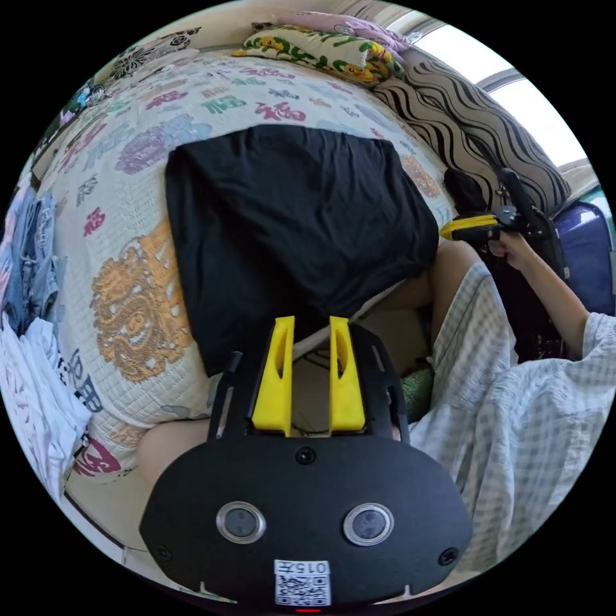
| the point at (296, 153) vs the point at (162, 263) nearer | The point at (162, 263). |
| viewer distance to the point at (256, 170) | 20.6 centimeters. |
| the point at (370, 187) depth estimate | 28.5 centimeters. |
| the point at (201, 337) range from camera | 17.6 centimeters. |
| the point at (199, 306) depth value | 18.1 centimeters. |
